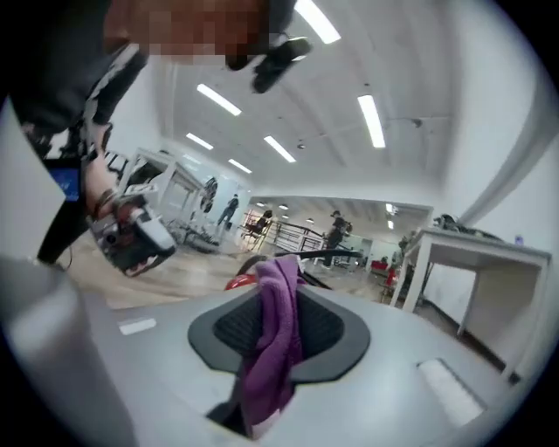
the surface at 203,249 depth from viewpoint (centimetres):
138
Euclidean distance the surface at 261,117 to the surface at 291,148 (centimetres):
151
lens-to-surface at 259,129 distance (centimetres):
385
